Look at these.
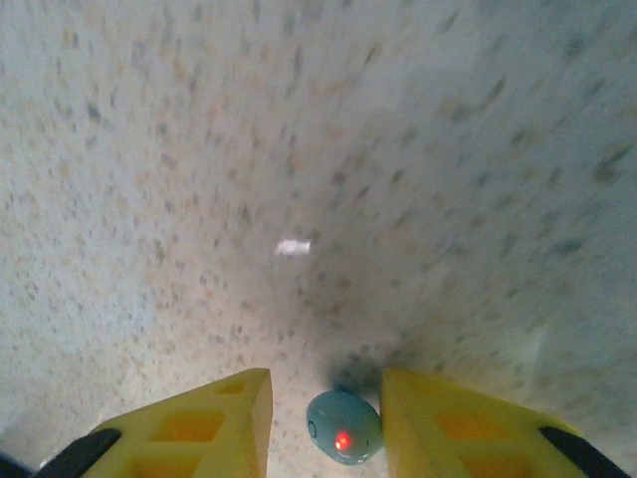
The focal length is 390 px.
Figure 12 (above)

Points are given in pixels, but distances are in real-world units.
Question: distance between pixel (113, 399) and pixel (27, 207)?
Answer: roughly 4.2 in

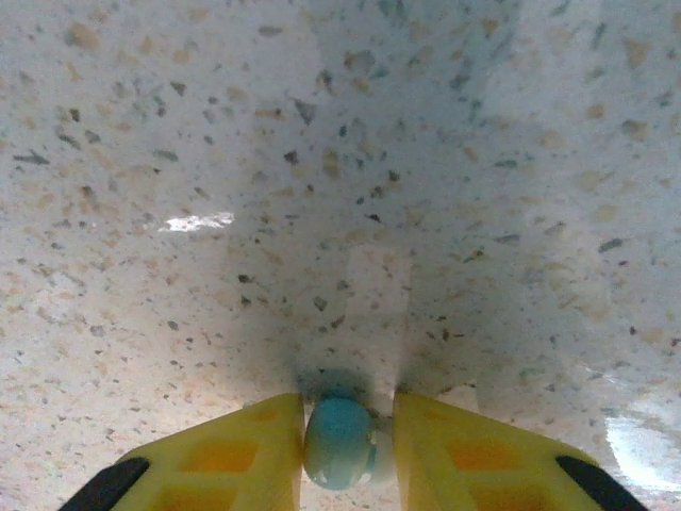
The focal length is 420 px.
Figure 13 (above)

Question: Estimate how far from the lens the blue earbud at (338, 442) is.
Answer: roughly 3.2 in

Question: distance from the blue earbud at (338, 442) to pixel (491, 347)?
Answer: roughly 1.4 in

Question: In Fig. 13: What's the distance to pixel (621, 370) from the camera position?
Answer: roughly 3.1 in

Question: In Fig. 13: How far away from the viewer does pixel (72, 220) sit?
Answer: roughly 2.8 in

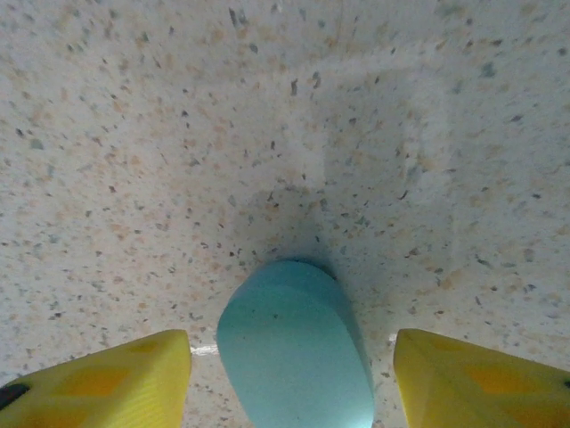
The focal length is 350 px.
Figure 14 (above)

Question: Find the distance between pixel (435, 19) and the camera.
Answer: roughly 3.6 in

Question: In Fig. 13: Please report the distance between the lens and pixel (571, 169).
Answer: roughly 2.3 in

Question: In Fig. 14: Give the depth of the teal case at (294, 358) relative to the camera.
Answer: roughly 3.7 in

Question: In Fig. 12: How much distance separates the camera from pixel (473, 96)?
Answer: roughly 2.2 in

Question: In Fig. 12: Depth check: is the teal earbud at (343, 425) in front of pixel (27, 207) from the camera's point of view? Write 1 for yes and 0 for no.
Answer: 1

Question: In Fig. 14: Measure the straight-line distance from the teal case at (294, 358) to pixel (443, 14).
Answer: roughly 3.9 in

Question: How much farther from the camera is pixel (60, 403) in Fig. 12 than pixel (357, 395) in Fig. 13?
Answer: 5.2 in

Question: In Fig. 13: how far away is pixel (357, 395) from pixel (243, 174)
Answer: roughly 2.1 in

